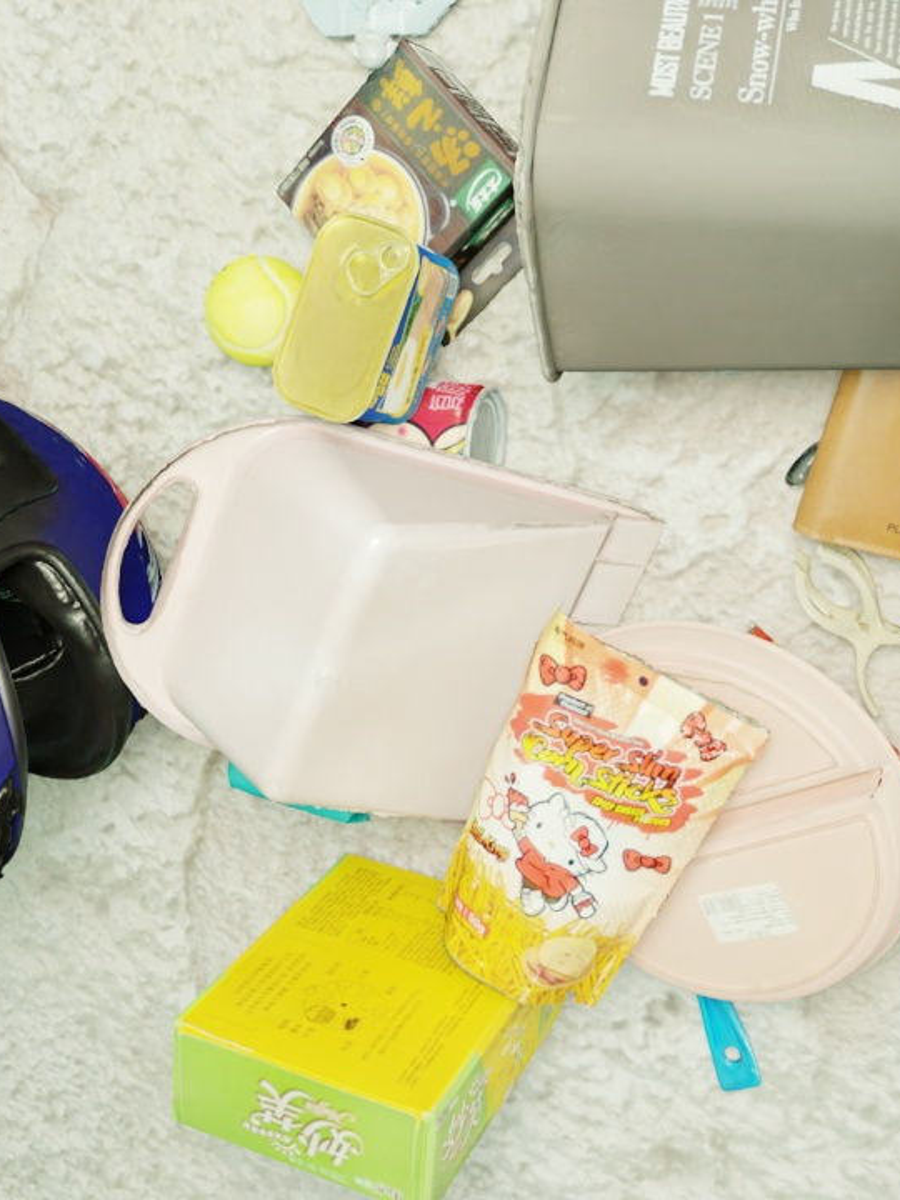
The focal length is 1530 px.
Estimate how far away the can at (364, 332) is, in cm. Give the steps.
Edge pixels: (396, 228), (330, 421)
True size: about 10.7 cm
Size in pixels = sqrt((396 - 330)^2 + (421 - 228)^2) = 204 px
Distance from the camera = focal length * true size / size in pixels = 1530 * 10.7 / 204 = 80.2 cm
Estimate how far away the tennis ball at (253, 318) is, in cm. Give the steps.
Edge pixels: (276, 257), (239, 363)
True size: about 6.6 cm
Size in pixels = sqrt((276 - 239)^2 + (363 - 257)^2) = 112 px
Distance from the camera = focal length * true size / size in pixels = 1530 * 6.6 / 112 = 90.2 cm
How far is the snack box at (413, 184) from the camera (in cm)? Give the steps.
Edge pixels: (336, 114), (520, 266)
True size: about 13.3 cm
Size in pixels = sqrt((520 - 336)^2 + (266 - 114)^2) = 239 px
Distance from the camera = focal length * true size / size in pixels = 1530 * 13.3 / 239 = 85.1 cm
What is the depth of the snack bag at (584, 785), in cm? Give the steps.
Edge pixels: (665, 673), (487, 985)
True size: about 19.1 cm
Size in pixels = sqrt((665 - 487)^2 + (985 - 673)^2) = 359 px
Distance from the camera = focal length * true size / size in pixels = 1530 * 19.1 / 359 = 81.4 cm
